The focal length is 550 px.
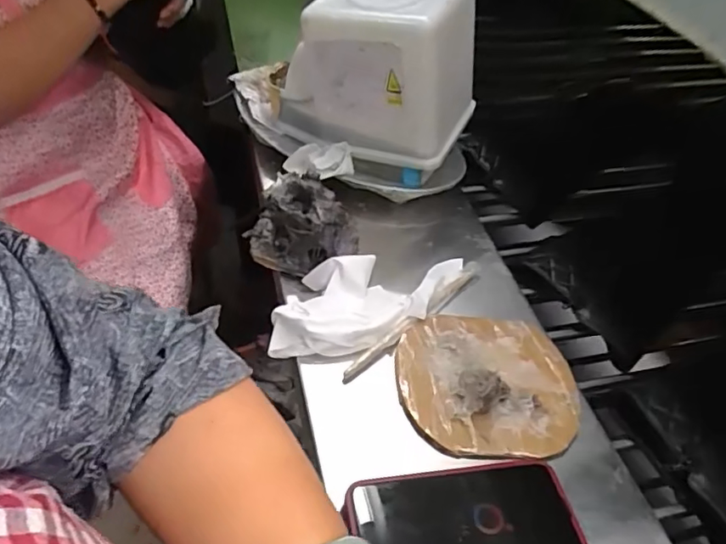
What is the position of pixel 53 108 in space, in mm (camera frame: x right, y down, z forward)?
(-477, -252, 854)

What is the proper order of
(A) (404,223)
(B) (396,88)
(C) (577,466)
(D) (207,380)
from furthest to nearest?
(A) (404,223) → (B) (396,88) → (C) (577,466) → (D) (207,380)

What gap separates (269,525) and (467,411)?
227 millimetres

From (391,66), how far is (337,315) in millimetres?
262

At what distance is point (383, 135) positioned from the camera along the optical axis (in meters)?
0.640

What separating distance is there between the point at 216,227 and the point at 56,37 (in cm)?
68.7

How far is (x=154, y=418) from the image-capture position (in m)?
0.269

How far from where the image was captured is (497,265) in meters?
0.588

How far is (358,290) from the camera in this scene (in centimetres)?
51.4

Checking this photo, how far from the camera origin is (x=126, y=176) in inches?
36.42

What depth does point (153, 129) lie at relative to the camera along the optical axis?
1053 mm

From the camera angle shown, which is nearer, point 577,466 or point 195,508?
point 195,508

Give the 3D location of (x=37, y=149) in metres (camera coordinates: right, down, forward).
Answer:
(-0.497, -0.186, 0.842)

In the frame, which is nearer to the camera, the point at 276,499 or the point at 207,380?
the point at 276,499

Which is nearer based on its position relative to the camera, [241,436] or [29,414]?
[29,414]

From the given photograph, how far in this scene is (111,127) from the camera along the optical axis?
3.061ft

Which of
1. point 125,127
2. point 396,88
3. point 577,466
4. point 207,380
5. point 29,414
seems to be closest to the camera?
point 29,414

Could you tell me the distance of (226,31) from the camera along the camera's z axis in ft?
3.765

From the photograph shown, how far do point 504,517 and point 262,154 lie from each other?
503 millimetres

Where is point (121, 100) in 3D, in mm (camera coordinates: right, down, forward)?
(-418, -295, 959)

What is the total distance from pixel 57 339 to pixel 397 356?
0.977 feet

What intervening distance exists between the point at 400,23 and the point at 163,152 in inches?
25.36

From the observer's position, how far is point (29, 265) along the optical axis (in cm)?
23.3
